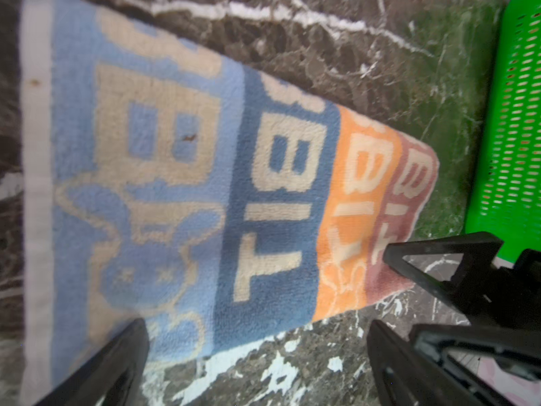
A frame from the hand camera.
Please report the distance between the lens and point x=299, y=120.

12.4 cm.

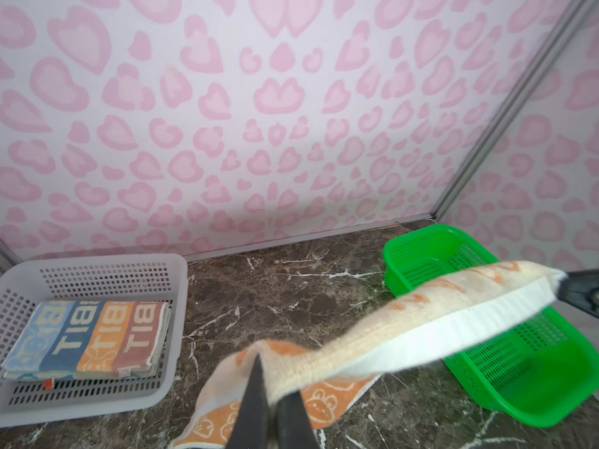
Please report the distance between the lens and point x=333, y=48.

46.6 cm.

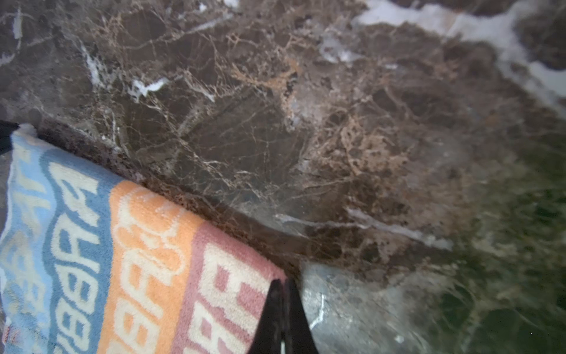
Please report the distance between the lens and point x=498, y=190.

8.1 cm.

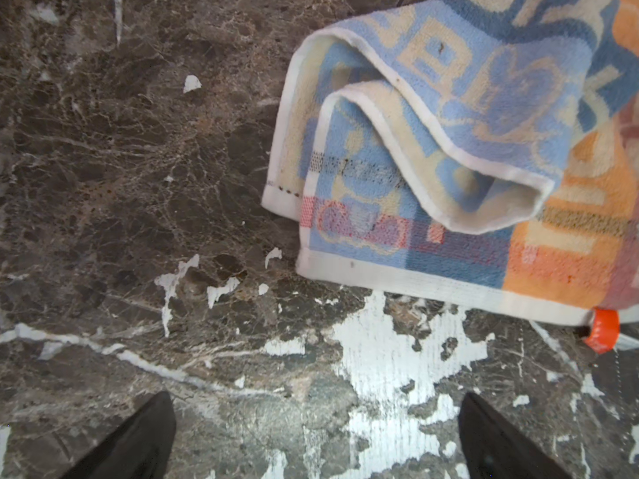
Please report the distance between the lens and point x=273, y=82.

17.2 cm.

